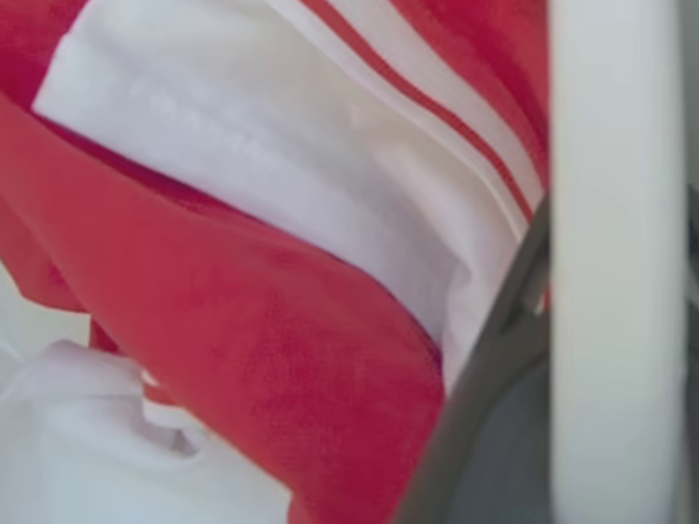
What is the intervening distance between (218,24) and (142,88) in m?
0.019

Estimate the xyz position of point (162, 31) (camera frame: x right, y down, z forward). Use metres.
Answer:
(-0.036, -0.046, 0.173)

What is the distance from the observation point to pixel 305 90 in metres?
0.170

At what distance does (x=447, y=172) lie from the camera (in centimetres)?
16.3

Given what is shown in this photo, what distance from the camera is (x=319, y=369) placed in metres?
0.159

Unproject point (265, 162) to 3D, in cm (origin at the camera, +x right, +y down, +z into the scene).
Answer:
(-1.6, -2.0, 17.2)

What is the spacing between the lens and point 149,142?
0.173 m

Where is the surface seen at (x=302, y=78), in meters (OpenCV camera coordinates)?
(-0.009, -0.037, 0.170)

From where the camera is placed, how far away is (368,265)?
172 millimetres

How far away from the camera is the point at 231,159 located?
17.2cm

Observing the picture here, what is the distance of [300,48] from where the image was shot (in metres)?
0.169

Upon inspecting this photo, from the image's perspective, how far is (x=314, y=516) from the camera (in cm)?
15.3

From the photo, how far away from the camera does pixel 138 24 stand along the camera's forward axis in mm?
173

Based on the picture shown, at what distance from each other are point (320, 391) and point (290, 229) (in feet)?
0.108
